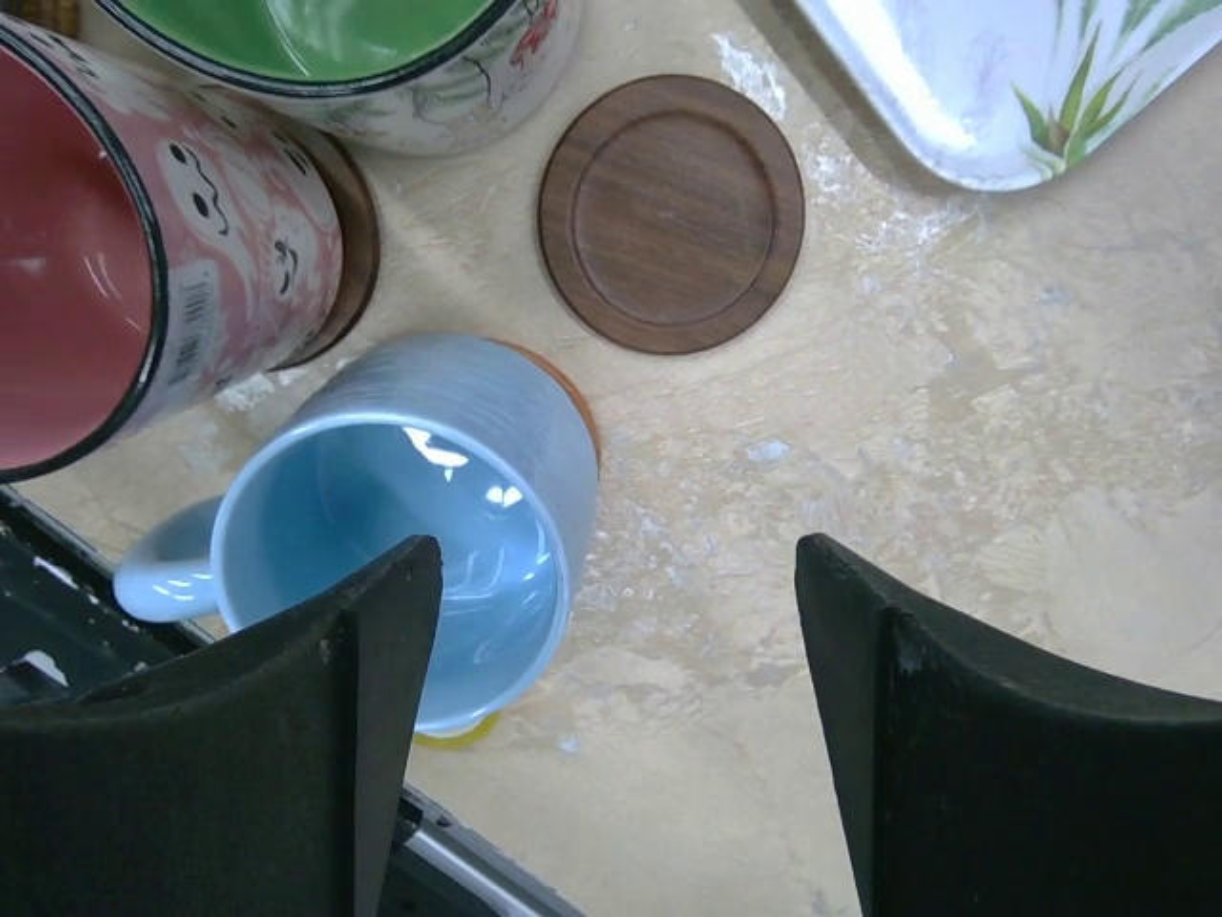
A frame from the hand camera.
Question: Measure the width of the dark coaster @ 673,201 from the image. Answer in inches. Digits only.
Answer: 3.5

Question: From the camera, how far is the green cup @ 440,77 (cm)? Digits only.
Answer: 14.3

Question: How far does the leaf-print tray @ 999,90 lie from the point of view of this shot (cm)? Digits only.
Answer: 24.7

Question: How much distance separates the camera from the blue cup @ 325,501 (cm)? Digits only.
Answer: 25.4

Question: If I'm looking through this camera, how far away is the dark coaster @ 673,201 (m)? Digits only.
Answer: 0.250

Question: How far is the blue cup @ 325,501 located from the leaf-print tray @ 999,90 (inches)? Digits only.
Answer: 10.4

